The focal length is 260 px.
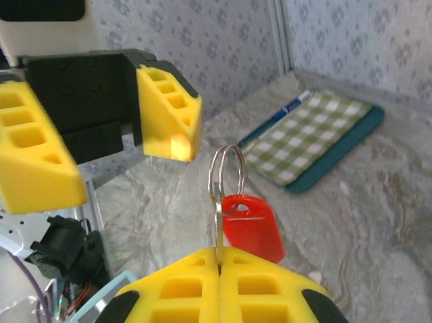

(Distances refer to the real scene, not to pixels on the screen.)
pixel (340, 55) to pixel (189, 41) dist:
41.1 cm
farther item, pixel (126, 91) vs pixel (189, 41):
pixel (189, 41)
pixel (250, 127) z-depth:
70.7 cm
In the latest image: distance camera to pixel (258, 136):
65.4 cm
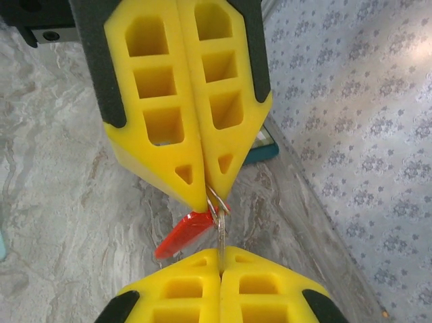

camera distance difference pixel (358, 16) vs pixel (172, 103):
53.5 cm
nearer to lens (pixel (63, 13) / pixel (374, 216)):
pixel (63, 13)
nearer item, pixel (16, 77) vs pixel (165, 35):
pixel (165, 35)
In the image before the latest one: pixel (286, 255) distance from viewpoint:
43.3 cm
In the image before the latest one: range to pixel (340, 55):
70.3 cm
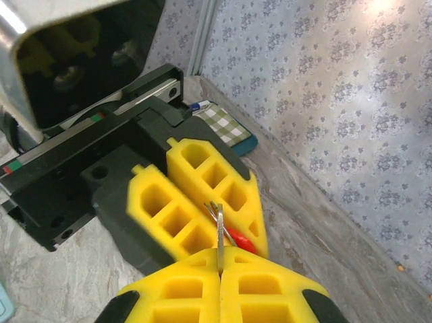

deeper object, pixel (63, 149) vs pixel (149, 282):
pixel (63, 149)
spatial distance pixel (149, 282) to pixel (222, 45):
88.2 cm
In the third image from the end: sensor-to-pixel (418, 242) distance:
38.5 cm
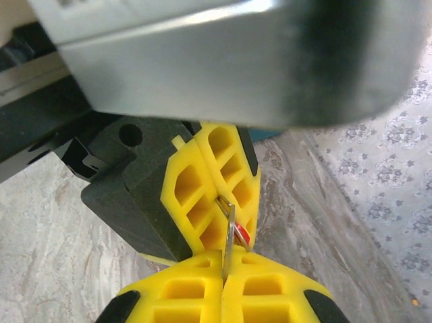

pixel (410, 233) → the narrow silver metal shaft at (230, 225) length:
60.7 cm
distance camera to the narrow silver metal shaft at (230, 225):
8.8 cm
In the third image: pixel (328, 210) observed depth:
65.3 cm
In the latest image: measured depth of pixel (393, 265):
56.3 cm
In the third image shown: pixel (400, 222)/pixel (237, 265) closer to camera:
pixel (237, 265)
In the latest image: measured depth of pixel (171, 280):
7.1 cm
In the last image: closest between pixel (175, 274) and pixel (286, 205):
pixel (175, 274)
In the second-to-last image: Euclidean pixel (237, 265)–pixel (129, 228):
4.1 cm
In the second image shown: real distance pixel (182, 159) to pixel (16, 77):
57.4 cm
